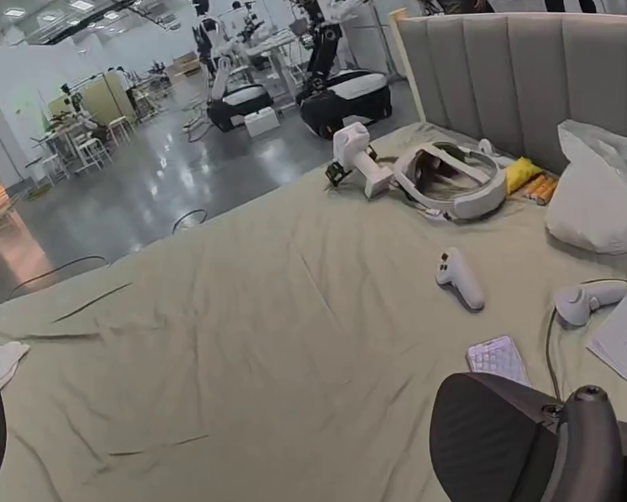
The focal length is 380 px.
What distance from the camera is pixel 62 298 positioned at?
40.97 inches

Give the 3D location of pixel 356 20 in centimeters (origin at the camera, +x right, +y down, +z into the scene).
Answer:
(56.1, -239.6, 360.5)

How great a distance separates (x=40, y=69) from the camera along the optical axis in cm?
563.1

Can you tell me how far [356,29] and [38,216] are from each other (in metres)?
4.48

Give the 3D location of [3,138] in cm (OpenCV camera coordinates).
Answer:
(-560.7, -191.8, 518.8)

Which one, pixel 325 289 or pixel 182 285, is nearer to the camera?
pixel 325 289

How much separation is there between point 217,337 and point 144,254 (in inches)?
21.56

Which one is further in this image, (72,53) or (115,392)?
(72,53)

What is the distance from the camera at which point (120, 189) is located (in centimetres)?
366.6

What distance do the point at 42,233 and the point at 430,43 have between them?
154.06 inches

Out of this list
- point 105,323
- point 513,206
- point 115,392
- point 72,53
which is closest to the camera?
point 115,392

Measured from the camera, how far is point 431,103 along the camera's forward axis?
1.17 metres

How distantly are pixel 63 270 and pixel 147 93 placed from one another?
519.0 centimetres

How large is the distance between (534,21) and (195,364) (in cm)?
95.4

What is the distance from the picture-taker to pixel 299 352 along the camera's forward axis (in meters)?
0.66

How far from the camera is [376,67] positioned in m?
3.82

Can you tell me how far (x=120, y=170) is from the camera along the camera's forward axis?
172.19 inches

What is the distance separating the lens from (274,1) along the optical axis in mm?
5076

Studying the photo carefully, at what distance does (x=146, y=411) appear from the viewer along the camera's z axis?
24.30 inches

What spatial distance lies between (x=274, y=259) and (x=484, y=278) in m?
0.47

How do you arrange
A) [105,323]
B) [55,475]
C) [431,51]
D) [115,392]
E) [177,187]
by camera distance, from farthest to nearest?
[177,187], [431,51], [105,323], [115,392], [55,475]

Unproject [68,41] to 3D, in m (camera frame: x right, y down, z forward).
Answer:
(-4.684, -4.056, 5.625)
